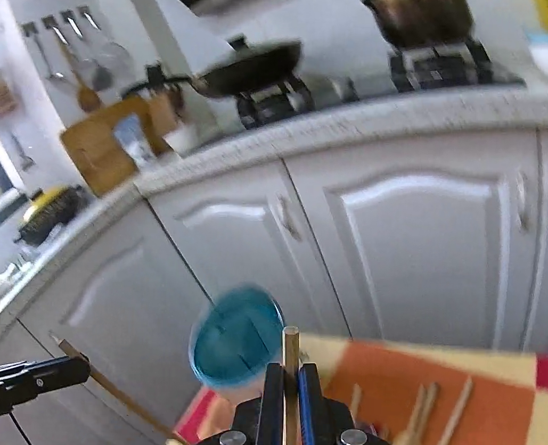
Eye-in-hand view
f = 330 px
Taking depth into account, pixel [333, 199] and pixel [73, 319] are 63.8 cm apart.
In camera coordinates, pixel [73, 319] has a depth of 64.6 cm.
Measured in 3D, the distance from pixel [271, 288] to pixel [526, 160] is 65.7 cm.
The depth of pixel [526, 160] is 38.3 cm.
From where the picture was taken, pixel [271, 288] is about 83.8 cm away.
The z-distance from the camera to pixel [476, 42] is 54.2 cm.
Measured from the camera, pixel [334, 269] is 69.9 cm away.
